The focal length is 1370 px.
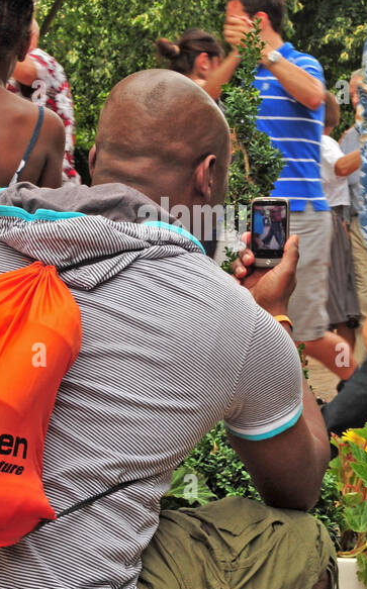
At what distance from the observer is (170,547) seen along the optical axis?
98.7 inches

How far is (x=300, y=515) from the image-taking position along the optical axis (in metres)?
2.68

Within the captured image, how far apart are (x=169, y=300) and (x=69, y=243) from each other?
194 mm

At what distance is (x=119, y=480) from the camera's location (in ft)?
7.60

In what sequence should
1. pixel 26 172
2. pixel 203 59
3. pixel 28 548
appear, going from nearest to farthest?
pixel 28 548 → pixel 26 172 → pixel 203 59

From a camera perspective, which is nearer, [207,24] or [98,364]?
[98,364]

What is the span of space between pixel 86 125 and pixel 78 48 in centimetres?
160

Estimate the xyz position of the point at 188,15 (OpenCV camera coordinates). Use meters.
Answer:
(0.08, -4.64, 22.72)

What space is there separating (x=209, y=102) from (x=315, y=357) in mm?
4398

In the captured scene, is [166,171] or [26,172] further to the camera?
[26,172]

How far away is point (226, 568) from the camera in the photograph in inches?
100

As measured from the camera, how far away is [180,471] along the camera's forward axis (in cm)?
386

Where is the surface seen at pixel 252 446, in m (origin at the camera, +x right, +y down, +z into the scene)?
(0.13, 0.28, 2.52)

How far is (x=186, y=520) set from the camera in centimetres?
264

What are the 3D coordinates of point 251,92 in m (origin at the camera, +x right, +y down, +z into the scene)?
(0.21, -0.64, 4.33)

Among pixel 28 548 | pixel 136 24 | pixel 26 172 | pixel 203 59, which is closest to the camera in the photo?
pixel 28 548

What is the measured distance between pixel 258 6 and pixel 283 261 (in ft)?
9.37

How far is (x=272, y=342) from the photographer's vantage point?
7.90 ft

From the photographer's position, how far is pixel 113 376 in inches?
90.3

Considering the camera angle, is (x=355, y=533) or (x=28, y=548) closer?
(x=28, y=548)

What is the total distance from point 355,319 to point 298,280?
2764mm

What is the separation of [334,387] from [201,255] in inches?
301

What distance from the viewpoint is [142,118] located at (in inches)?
96.3
